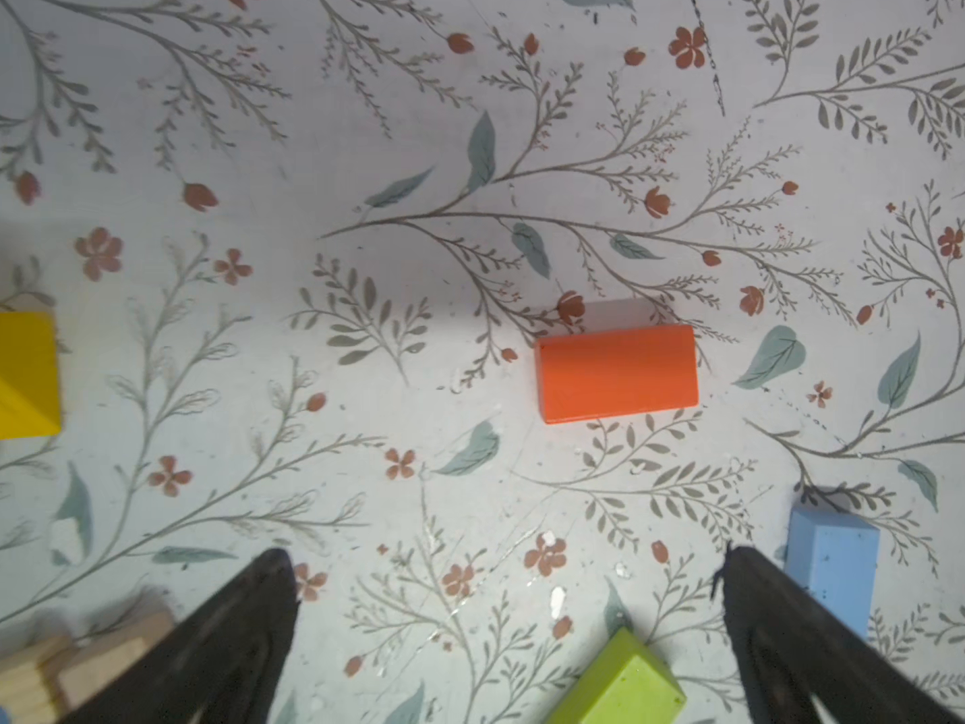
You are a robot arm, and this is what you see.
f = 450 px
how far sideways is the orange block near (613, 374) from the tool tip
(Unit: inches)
right by 1.5in
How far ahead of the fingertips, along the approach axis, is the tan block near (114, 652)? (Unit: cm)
3.1cm
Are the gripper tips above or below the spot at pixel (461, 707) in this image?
above
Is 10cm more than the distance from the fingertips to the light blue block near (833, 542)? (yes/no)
no
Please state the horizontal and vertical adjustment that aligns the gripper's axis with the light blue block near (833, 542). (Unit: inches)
right by 5.1in, down by 2.8in
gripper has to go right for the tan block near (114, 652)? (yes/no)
no
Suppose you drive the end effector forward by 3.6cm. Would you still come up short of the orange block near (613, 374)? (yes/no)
yes
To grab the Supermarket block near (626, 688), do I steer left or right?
right
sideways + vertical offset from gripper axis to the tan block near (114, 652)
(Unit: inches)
left by 5.3in, down by 3.1in
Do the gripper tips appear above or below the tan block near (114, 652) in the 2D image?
above
